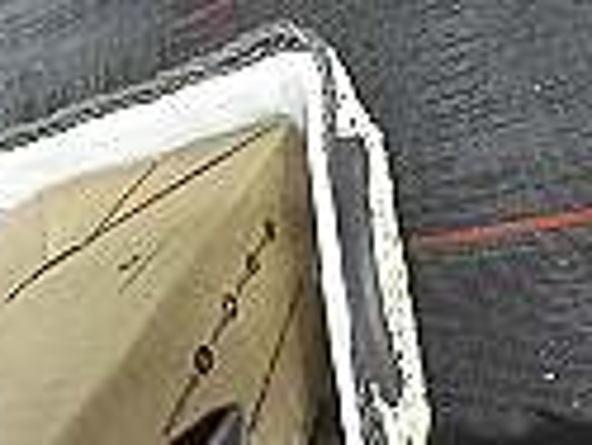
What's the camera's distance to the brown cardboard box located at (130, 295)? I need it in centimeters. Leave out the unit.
16.7

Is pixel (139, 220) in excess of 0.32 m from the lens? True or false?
false

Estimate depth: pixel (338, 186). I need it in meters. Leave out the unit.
0.204

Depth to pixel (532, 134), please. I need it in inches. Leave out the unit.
13.4

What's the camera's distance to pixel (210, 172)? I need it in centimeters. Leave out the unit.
27.4

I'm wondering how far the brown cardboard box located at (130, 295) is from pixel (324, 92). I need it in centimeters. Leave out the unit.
14.7

